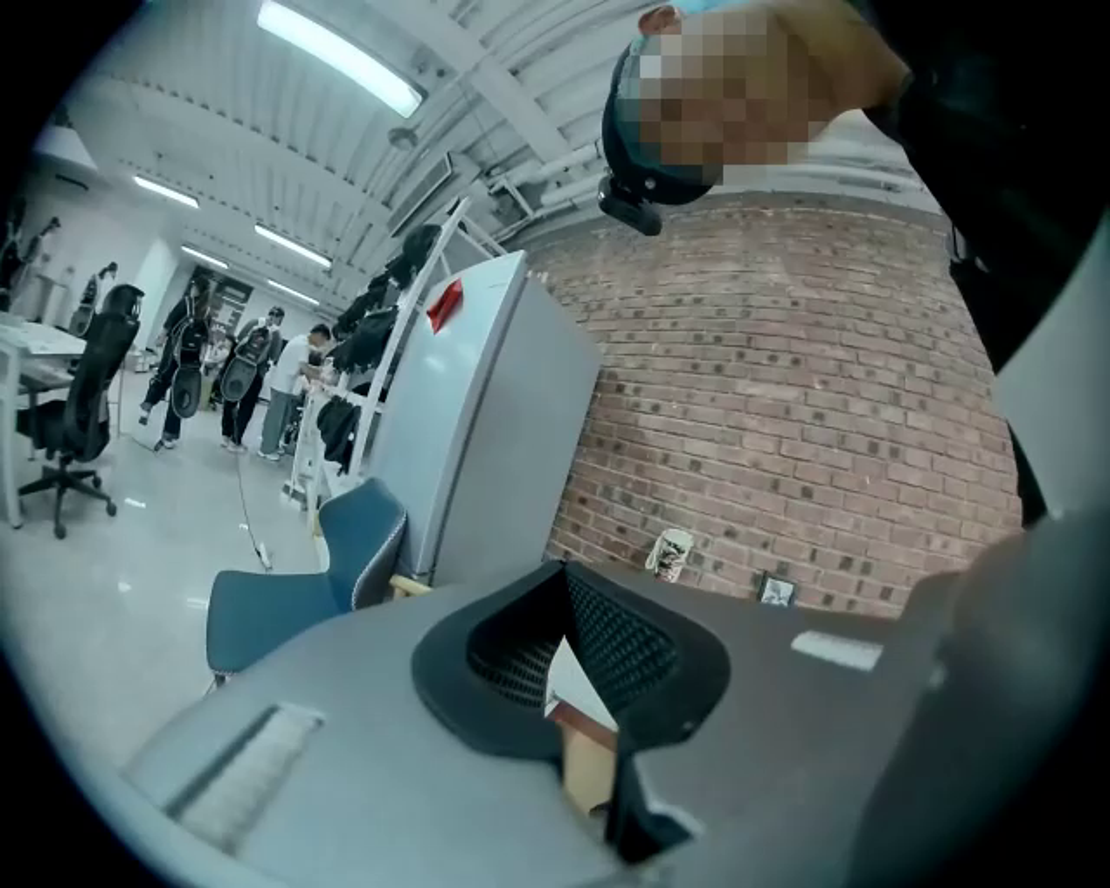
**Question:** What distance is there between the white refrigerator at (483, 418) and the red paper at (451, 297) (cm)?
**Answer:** ~37.5 centimeters

